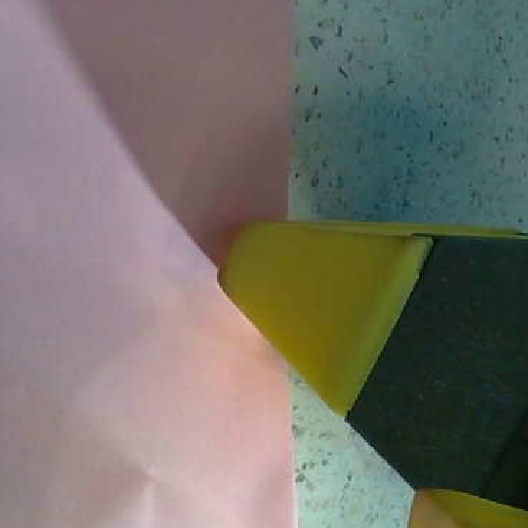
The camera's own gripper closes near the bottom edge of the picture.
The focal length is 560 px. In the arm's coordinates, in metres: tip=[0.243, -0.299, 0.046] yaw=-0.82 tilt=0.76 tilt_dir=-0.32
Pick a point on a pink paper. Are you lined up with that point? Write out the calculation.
Pink paper: at (41, 140)
Going straight down, the gripper lands at: (111, 456)
Gap right in the image ≈ -0.013 m
Gap up in the image ≈ 0.064 m
Image right, in the arm's axes = (cos(yaw), sin(yaw)) = (cos(-0.82), sin(-0.82)) = (0.682, -0.731)
Image up, in the arm's axes = (-sin(yaw), cos(yaw)) = (0.731, 0.682)
Move = gap right × image right + gap up × image up = -0.013 × (0.682, -0.731) + 0.064 × (0.731, 0.682) = (0.038, 0.053) m
New position = tip + move = (0.243, -0.299) + (0.038, 0.053) = (0.281, -0.246) m
Length of the move = √(0.038² + 0.053²) = 0.065 m
Lined up (within 0.02 m)? 0.065 ≥ 0.02, so no
